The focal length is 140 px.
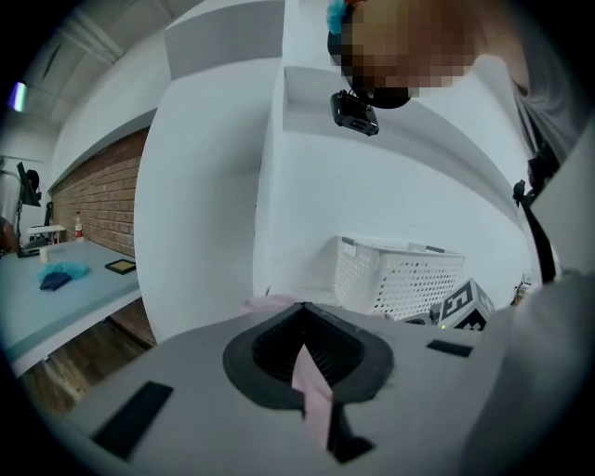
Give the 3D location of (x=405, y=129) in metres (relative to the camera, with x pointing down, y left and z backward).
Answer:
(-0.474, -0.475, -0.441)

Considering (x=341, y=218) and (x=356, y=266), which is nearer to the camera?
(x=356, y=266)

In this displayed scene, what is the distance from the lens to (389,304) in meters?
0.251

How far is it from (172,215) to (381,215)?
25.67 inches

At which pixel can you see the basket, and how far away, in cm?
(400, 274), 24.3 cm

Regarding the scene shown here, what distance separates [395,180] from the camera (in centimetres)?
46.9

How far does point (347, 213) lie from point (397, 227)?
225mm

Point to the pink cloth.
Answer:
(311,391)

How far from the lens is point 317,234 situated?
0.479 meters

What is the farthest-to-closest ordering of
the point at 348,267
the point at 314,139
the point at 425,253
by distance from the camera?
the point at 314,139 → the point at 348,267 → the point at 425,253

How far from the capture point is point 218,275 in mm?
285

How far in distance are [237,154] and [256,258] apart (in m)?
0.232

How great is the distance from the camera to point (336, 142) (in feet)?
1.462

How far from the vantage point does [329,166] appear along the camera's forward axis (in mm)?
455

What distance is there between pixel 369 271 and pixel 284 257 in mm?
294

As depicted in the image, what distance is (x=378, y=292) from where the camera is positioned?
0.807ft

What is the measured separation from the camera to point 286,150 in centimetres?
44.3

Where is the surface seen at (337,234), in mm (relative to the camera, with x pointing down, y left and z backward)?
(-4, -134, -482)

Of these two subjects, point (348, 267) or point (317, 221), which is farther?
point (317, 221)
